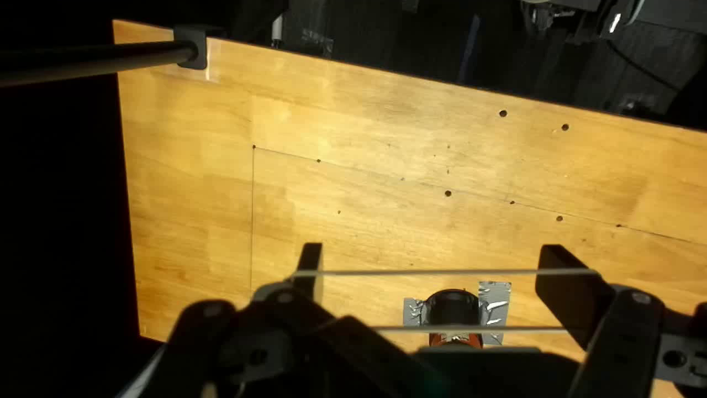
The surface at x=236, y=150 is 0.000 meters above the work surface.
